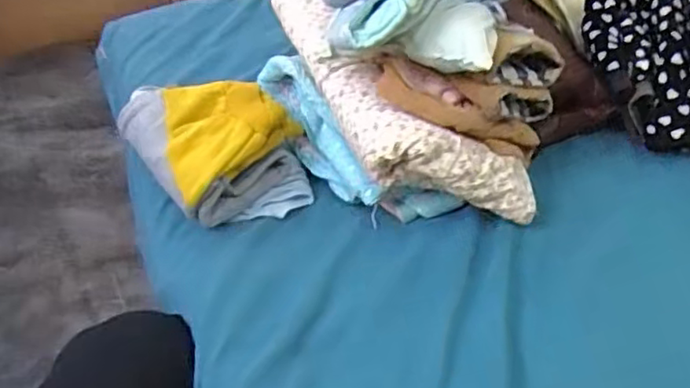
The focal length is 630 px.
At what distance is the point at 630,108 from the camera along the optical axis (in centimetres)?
71.1

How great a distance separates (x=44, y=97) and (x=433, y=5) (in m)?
1.36

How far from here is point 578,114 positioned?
735 millimetres

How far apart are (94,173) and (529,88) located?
3.699 feet

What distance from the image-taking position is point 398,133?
0.58m

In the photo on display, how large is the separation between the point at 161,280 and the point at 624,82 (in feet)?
1.82

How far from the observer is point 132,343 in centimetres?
60.7

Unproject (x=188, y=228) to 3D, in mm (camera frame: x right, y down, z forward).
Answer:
(-161, 34, 673)

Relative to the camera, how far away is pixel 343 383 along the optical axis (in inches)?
21.01

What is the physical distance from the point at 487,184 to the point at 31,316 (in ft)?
3.07

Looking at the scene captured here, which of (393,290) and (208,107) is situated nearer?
(393,290)

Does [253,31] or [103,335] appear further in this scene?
[253,31]

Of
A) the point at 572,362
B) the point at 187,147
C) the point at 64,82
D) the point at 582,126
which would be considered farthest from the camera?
the point at 64,82

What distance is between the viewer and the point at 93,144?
157.1 cm

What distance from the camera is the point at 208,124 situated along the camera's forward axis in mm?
672

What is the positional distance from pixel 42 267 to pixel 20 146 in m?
0.42

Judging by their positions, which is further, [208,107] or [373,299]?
[208,107]

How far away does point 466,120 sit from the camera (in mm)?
609

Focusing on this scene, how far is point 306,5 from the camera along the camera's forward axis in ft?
2.49

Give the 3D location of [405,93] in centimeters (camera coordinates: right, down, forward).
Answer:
(5.9, -9.7, 59.6)

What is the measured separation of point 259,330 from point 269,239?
0.11m

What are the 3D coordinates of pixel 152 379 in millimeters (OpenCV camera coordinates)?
(-173, 167, 608)

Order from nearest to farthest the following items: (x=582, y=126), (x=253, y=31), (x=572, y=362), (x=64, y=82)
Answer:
(x=572, y=362)
(x=582, y=126)
(x=253, y=31)
(x=64, y=82)
